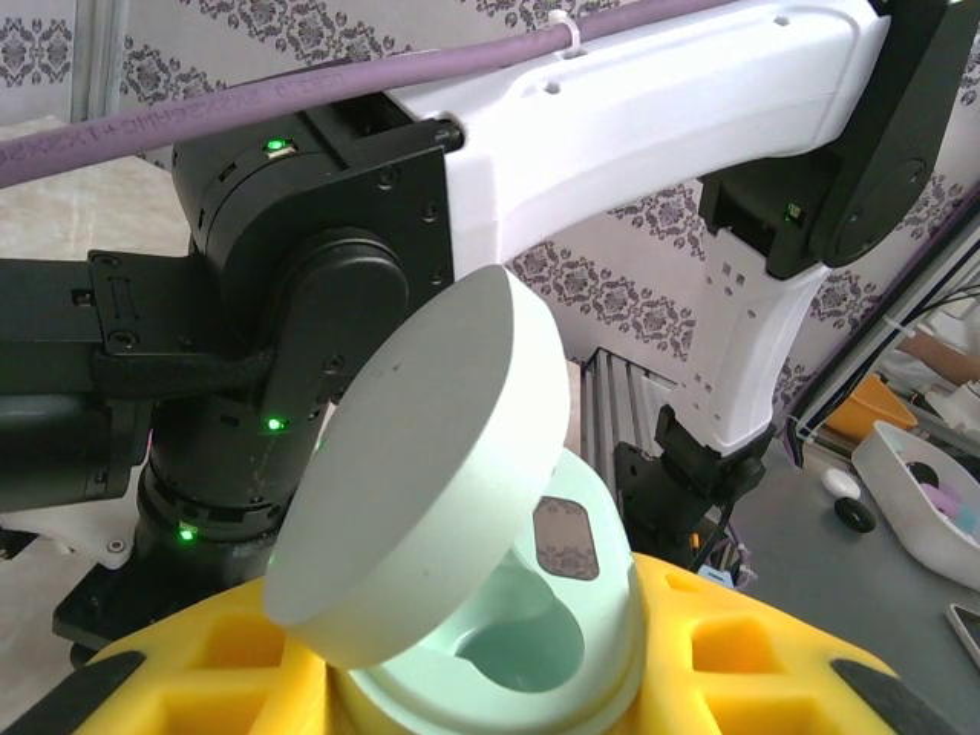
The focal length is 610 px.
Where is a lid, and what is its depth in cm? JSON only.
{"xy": [426, 478], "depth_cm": 6.3}
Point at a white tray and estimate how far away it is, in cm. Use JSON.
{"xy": [951, 552], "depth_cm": 70.0}
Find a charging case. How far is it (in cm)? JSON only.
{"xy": [450, 565], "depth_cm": 5.9}
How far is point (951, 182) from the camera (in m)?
0.675
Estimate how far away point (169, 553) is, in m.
0.219
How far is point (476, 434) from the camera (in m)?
0.061
